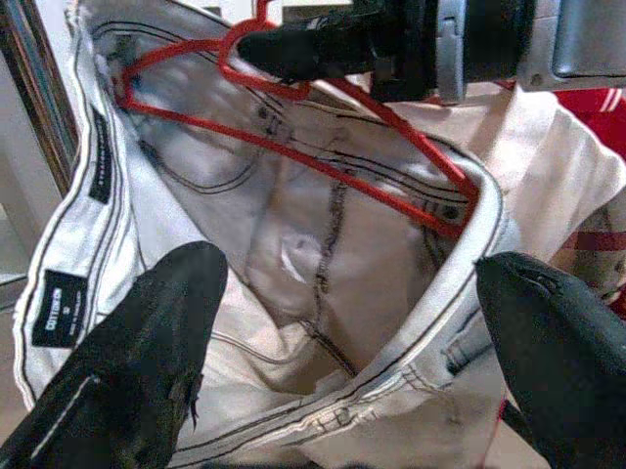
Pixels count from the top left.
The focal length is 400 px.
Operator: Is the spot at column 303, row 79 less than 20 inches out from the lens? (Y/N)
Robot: Y
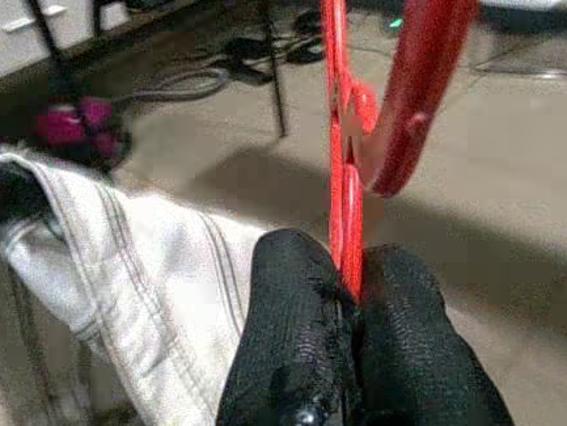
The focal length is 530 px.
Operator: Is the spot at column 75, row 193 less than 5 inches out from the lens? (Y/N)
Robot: N
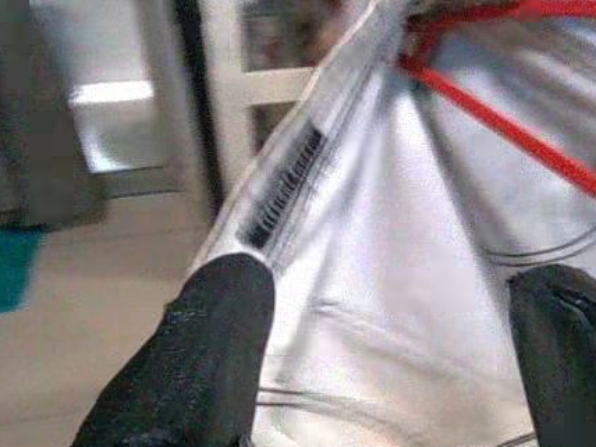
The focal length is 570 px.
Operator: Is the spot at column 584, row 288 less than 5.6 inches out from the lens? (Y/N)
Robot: Y
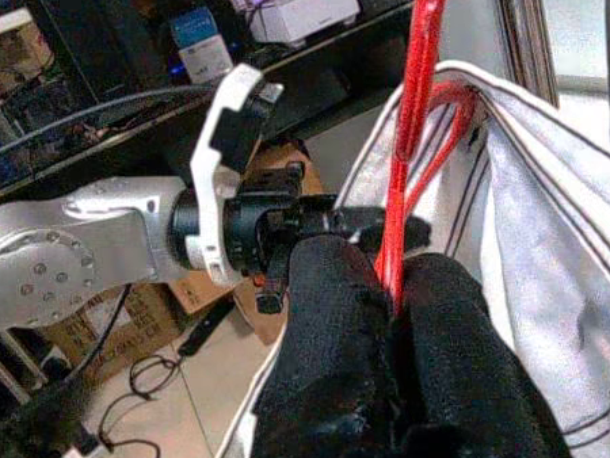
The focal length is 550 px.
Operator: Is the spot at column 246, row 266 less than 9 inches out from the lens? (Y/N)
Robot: N
